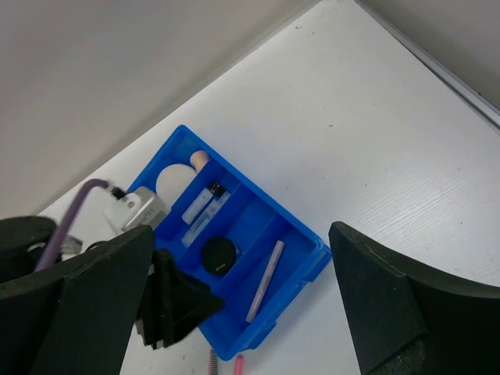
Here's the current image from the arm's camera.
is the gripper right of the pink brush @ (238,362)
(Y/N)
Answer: Y.
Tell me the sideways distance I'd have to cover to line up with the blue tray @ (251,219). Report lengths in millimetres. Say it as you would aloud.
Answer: Right by six millimetres.
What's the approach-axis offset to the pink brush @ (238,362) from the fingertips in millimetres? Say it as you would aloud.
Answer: Thirteen millimetres.
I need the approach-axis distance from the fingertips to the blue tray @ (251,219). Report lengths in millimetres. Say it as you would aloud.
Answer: Two hundred thirteen millimetres.
